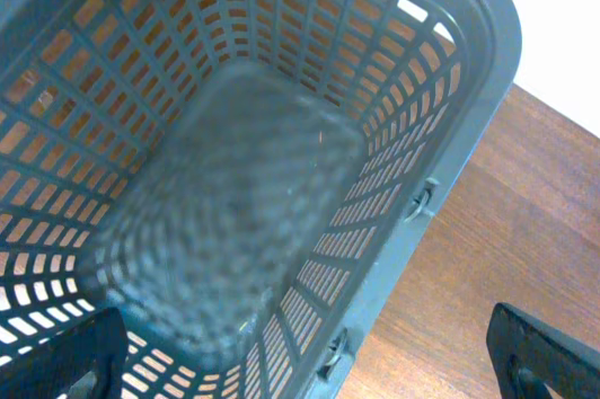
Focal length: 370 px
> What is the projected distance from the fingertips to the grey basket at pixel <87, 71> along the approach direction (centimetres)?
24.2 cm
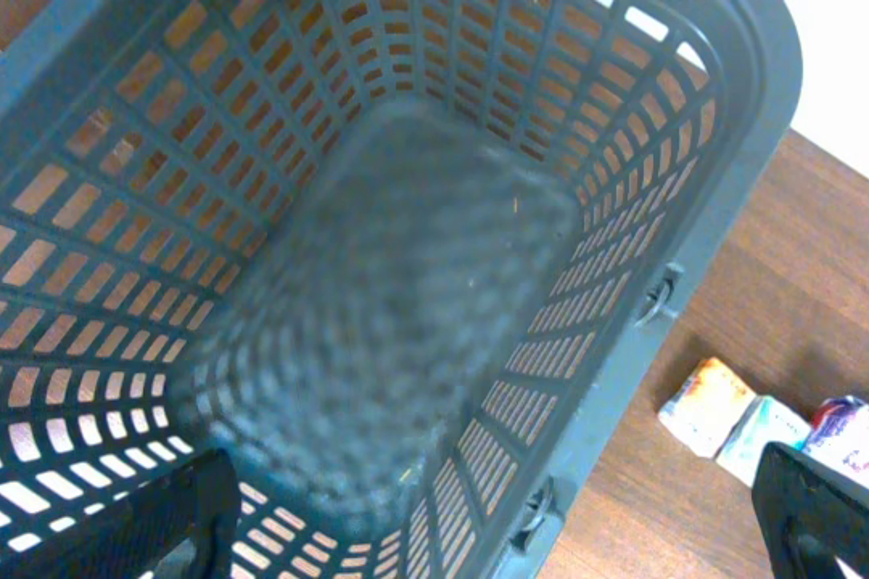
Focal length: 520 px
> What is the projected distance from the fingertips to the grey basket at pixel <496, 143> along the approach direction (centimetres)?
42.2 cm
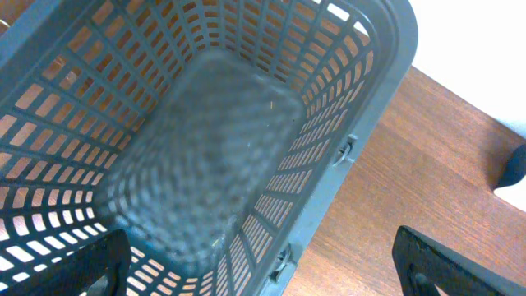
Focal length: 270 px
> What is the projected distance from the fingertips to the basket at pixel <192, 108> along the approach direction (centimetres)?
39.3 cm
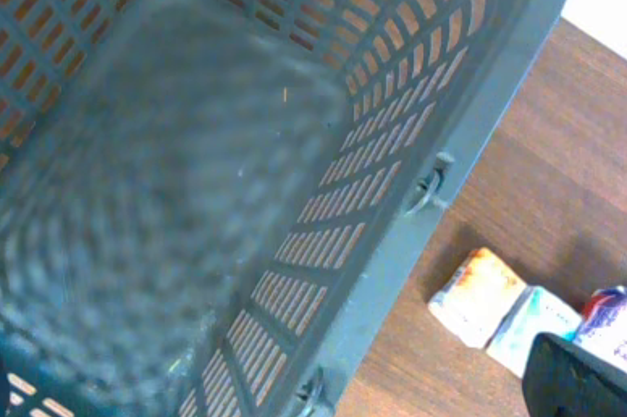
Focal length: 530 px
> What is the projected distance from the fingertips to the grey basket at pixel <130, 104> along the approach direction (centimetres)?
38.2 cm
